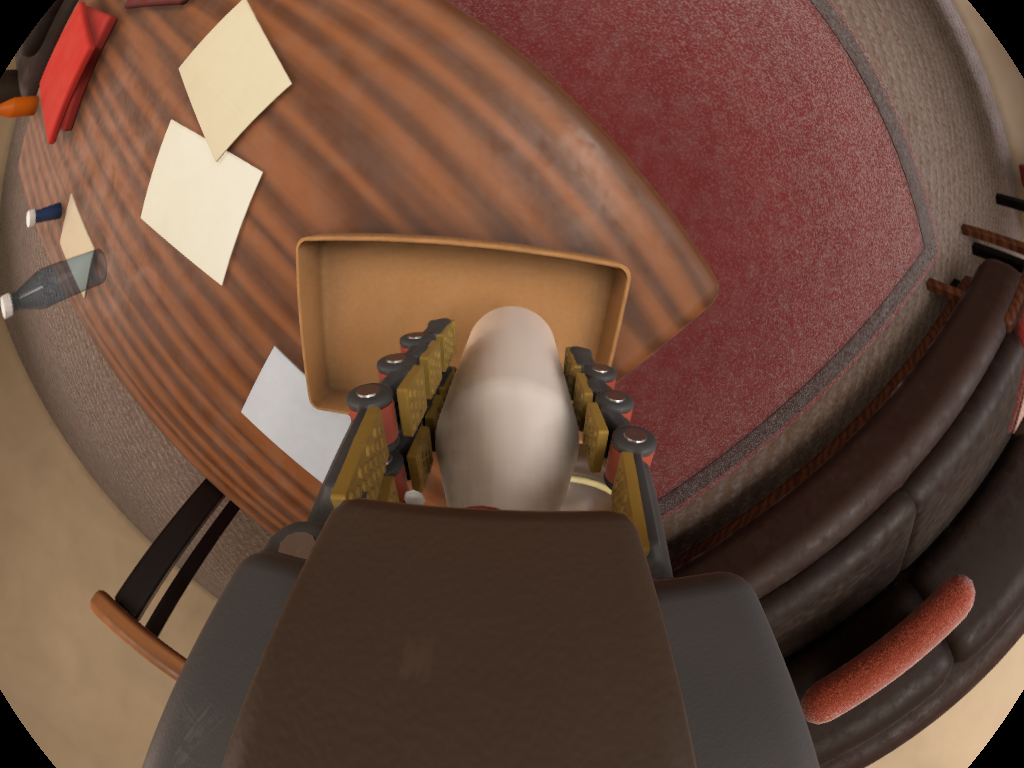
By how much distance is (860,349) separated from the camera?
29.74 inches

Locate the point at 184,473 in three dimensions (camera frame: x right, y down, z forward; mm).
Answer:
(-1464, 400, 1098)

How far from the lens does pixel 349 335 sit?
357 mm

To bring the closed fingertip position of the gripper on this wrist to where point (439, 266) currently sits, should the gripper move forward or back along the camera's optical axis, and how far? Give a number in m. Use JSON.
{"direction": "forward", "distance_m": 0.156}

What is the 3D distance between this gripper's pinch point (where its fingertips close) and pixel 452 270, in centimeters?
19.7

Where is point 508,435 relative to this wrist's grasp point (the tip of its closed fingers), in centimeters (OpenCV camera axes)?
(0.0, 2.0, -5.5)

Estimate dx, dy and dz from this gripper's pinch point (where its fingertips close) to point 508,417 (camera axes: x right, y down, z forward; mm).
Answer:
(0, 14, -50)

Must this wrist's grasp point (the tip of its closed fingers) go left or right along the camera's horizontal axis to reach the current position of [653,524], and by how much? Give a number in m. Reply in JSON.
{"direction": "right", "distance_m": 0.035}

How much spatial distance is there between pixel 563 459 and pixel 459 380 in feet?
0.187

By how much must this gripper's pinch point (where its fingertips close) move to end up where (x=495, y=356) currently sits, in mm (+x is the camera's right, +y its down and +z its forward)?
(-6, -9, -14)

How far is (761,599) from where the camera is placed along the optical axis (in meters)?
0.671

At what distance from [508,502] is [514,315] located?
138mm

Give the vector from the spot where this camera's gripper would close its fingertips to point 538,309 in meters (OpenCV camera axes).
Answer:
(0.027, -0.069, 0.173)

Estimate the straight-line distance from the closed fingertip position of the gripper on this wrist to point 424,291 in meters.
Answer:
0.206

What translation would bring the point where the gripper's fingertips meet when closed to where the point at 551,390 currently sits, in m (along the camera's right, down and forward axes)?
(0.016, 0.006, -0.032)

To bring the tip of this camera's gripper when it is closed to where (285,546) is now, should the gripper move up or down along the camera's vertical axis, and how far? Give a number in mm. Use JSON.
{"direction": "down", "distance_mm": 32}

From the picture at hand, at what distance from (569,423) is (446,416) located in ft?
0.152

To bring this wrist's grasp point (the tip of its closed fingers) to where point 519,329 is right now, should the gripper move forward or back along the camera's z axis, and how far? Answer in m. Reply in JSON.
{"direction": "forward", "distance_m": 0.020}

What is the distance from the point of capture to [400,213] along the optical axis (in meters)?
0.305

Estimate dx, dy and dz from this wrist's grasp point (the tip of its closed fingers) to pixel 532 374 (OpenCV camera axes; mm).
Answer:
(9, -1, -28)
